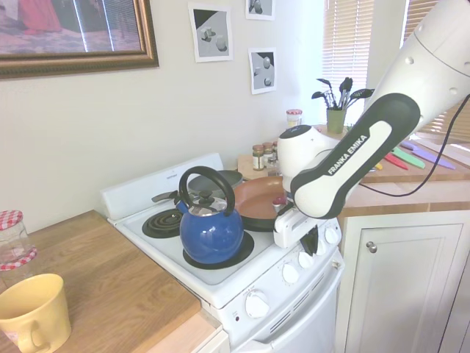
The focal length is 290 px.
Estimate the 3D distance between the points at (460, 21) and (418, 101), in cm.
9.1
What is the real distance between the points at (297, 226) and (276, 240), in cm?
5.8
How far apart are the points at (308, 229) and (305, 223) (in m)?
0.023
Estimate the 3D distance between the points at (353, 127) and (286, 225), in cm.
28.2
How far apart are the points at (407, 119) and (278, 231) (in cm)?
35.7
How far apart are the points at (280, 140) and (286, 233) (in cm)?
20.5
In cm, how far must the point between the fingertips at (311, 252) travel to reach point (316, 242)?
3.9
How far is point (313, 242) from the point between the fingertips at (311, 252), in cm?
4.4
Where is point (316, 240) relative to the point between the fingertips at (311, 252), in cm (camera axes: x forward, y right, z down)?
-2.4, 0.5, -3.8
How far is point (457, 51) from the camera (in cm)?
32.9
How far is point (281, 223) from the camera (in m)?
0.631
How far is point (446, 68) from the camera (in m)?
0.345
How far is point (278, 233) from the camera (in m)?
0.644
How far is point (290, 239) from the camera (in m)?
0.650
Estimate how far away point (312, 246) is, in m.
0.730
